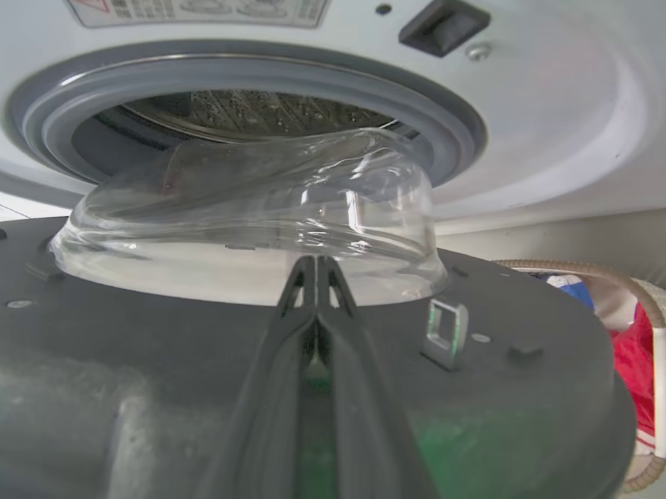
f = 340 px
Which is further off, the spot at (498, 215) or the spot at (500, 30)?
the spot at (498, 215)
What is the distance between the spot at (440, 30) and the spot at (247, 27), measured point to point? A rough figure will do.
~7 centimetres
Work out how far the spot at (662, 244) is from the camera's viewpoint. A rough figure will do.
~44 centimetres
How far apart are the spot at (498, 215) and the spot at (662, 244) in real space, point to point? A rough figure will do.
~20 centimetres
distance camera the spot at (492, 126)
A rough figure will do.
~21 centimetres
How far is the spot at (500, 30) away from the spot at (252, 75)? A rough figure will do.
~10 centimetres
hey which is further back, the spot at (247, 27) or the spot at (252, 75)
the spot at (252, 75)
